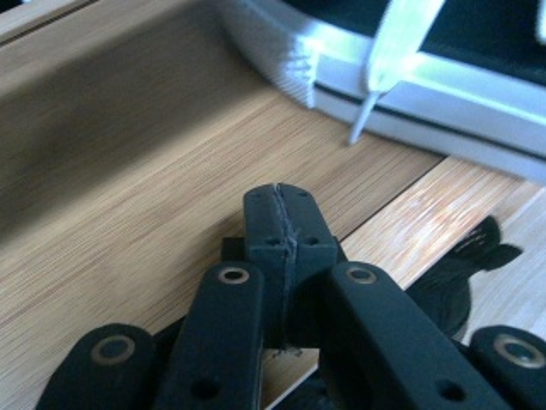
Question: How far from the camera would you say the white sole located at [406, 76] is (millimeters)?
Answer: It's roughly 112 millimeters from the lens.

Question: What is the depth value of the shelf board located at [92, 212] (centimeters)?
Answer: Somewhere near 12.1 centimeters.

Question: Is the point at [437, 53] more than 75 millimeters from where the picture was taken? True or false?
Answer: true

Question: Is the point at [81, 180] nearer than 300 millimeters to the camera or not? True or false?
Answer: true

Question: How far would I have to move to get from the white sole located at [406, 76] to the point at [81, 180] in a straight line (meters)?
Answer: Roughly 0.114 meters.

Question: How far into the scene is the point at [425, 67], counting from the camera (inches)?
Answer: I'd estimate 4.3 inches.

